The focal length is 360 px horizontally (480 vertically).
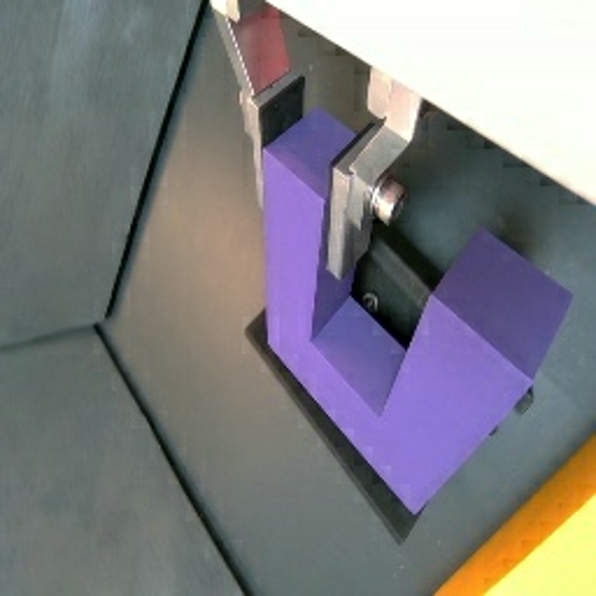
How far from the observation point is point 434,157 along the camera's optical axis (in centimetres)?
19.0

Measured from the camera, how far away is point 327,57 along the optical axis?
0.710 ft

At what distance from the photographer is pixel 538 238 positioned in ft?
0.556

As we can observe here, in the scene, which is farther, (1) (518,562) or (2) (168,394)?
(2) (168,394)

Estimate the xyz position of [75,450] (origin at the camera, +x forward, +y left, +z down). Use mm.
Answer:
(317, 190, 101)

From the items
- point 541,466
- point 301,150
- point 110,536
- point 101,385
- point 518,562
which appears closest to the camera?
point 301,150

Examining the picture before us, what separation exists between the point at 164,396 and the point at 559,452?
0.284 m

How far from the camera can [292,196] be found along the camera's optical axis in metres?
0.130

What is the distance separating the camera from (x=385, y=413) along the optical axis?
0.147 m

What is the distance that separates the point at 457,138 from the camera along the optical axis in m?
0.184

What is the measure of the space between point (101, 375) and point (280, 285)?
256mm

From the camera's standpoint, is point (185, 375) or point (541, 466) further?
point (185, 375)

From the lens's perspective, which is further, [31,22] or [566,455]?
[31,22]

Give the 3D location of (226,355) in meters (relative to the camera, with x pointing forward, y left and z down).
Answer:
(0.278, 0.049, 0.033)

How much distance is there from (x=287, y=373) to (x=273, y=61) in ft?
0.409

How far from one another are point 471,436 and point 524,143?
7.7 centimetres

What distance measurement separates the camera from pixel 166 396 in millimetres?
320

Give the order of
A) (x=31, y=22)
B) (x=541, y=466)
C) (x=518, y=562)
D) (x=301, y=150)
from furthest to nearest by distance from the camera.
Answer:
(x=31, y=22), (x=541, y=466), (x=518, y=562), (x=301, y=150)

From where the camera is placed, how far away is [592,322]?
16.2 centimetres

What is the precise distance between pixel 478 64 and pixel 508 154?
0.135 meters

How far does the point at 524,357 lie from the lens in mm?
93

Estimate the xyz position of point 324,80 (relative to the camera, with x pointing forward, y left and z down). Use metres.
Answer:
(0.218, -0.020, -0.099)

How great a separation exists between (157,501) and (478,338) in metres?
0.289
